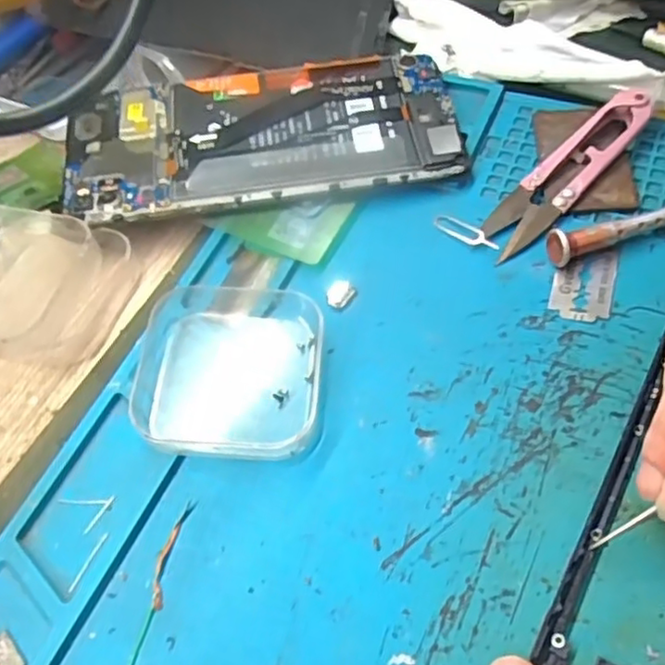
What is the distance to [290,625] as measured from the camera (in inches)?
7.39

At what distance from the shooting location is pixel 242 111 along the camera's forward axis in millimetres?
297

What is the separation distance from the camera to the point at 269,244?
0.267m

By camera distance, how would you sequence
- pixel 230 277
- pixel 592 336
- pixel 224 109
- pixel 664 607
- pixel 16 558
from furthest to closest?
1. pixel 224 109
2. pixel 230 277
3. pixel 592 336
4. pixel 16 558
5. pixel 664 607

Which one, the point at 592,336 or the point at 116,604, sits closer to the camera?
the point at 116,604

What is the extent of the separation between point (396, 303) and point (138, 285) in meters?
0.110

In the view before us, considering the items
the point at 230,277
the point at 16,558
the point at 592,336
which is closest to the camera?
the point at 16,558

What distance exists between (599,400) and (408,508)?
0.251ft

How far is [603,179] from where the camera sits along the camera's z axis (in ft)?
0.879

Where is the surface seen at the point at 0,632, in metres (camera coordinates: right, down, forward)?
(-0.101, 0.092, 0.194)

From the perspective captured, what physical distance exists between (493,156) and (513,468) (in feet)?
0.491

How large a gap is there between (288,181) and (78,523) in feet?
0.510

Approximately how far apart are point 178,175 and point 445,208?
113 mm

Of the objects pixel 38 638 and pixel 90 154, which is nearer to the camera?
pixel 38 638

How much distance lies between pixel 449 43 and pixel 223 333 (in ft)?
0.627

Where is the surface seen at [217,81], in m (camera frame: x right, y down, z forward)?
(-0.053, -0.114, 0.308)

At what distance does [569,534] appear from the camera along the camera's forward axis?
0.193 metres

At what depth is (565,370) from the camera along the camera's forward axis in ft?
0.740

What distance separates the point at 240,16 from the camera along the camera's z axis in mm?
340

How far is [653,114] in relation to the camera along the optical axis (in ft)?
0.937

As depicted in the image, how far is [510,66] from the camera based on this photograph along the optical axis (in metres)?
0.307

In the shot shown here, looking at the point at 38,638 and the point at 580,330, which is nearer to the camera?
the point at 38,638

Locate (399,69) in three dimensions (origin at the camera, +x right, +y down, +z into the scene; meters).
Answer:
(0.032, -0.123, 0.310)
